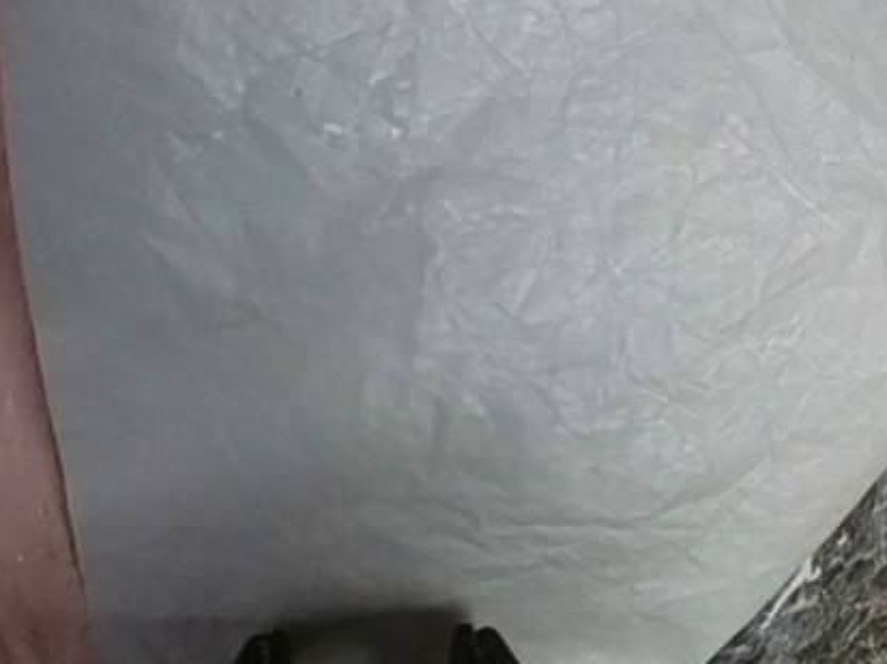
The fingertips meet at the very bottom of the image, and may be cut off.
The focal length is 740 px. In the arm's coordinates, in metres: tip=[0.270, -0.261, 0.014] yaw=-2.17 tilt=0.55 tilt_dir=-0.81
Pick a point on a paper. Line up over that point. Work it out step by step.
Paper: at (540, 149)
Spot straight below the gripper: (373, 658)
Error right in the picture: about 0.024 m
Error up in the picture: about 0.071 m
Picture right, in the arm's axes = (cos(yaw), sin(yaw)) = (cos(-2.17), sin(-2.17)) = (-0.564, -0.826)
Picture up, in the arm's axes = (-sin(yaw), cos(yaw)) = (0.826, -0.564)
Move = error right * picture right + error up * picture up = 0.024 * (-0.564, -0.826) + 0.071 * (0.826, -0.564) = (0.045, -0.060) m
Target = tip + move = (0.270, -0.261) + (0.045, -0.060) = (0.315, -0.321) m
Length of the move = sqrt(0.045^2 + (-0.060)^2) = 0.075 m
Lined up to begin with (within 0.02 m)? 0.075 >= 0.02, so no
